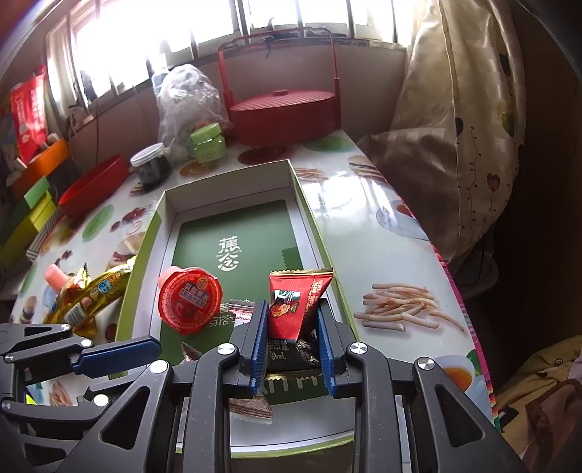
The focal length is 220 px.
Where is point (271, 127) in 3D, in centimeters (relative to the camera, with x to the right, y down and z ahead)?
(-3.2, -20.3, 33.9)

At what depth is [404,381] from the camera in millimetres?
62

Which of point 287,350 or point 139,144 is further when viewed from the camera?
point 139,144

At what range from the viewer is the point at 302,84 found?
460 millimetres

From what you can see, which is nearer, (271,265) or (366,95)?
(271,265)

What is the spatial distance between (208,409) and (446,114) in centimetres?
65.9

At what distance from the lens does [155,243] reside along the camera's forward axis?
18.6cm

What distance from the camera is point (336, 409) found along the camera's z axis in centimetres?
9.8

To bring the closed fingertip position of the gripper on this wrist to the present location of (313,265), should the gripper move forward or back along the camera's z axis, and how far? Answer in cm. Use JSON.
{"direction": "forward", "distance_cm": 4.1}

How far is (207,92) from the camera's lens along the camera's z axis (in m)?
0.345

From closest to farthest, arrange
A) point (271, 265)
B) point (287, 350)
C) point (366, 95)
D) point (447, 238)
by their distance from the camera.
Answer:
point (287, 350) → point (271, 265) → point (447, 238) → point (366, 95)

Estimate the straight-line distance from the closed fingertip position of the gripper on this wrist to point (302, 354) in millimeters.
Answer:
34

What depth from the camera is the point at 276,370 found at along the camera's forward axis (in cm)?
10.3

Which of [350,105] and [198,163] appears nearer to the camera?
[198,163]

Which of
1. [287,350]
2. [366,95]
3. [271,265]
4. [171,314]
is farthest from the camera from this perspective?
[366,95]

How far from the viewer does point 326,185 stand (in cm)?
24.9

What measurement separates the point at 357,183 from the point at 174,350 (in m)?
0.245

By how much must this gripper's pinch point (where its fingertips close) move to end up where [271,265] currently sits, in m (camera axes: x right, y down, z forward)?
(-0.016, -0.023, 0.048)

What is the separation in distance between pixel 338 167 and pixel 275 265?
0.174 metres

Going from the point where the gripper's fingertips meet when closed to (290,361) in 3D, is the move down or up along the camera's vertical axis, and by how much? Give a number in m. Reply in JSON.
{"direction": "down", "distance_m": 0.020}

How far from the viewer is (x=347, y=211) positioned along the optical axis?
21.1 cm

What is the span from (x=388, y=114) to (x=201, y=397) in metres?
0.700

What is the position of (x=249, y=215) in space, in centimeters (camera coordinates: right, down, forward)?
(-4.2, -3.3, 22.5)

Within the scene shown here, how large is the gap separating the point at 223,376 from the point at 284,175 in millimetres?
212

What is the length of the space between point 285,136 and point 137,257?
303mm

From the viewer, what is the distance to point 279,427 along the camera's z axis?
0.310 feet

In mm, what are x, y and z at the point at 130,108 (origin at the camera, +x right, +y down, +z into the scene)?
(-462, -401, 429)
